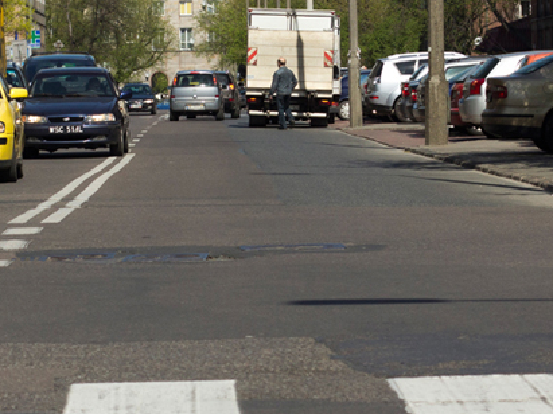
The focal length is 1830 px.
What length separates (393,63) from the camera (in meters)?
52.7

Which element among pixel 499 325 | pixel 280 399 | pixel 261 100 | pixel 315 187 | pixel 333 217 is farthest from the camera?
pixel 261 100

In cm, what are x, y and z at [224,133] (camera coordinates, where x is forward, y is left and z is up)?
(4517, 129, 180)

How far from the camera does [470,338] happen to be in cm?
826

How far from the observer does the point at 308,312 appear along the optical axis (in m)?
9.22

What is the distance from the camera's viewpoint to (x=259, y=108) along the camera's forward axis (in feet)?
170

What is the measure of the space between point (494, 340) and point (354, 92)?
41.4 metres

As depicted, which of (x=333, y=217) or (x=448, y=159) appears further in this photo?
(x=448, y=159)

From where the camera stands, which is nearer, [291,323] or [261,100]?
[291,323]

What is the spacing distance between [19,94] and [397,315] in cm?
1525

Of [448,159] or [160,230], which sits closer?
[160,230]

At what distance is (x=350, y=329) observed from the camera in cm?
856

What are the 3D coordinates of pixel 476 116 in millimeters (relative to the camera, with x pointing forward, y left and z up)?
(36335, -3917, 1778)

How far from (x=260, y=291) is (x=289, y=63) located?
4065 cm

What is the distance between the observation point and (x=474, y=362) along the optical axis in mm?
7518

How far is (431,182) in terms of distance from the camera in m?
22.9

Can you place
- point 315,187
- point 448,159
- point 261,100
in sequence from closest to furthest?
point 315,187, point 448,159, point 261,100

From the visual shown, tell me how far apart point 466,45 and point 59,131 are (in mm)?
48654

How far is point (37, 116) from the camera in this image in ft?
103

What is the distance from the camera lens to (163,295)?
1008cm

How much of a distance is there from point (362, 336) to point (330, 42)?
139 feet

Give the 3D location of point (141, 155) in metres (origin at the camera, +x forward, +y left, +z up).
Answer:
(32.05, 2.35, 0.91)

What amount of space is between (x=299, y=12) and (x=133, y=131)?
5.70 metres
